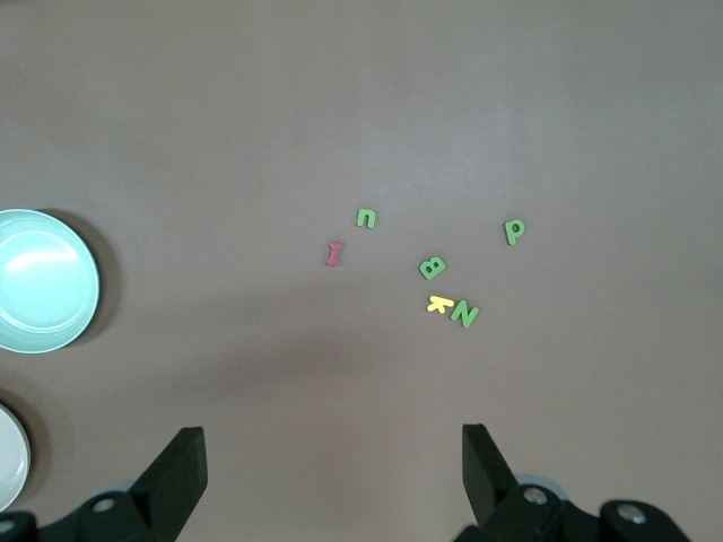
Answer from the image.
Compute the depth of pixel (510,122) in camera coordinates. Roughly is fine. 58 cm
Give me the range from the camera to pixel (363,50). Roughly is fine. 57 cm
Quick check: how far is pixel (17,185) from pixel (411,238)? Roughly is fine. 55 cm
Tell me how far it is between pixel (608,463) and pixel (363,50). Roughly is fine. 67 cm
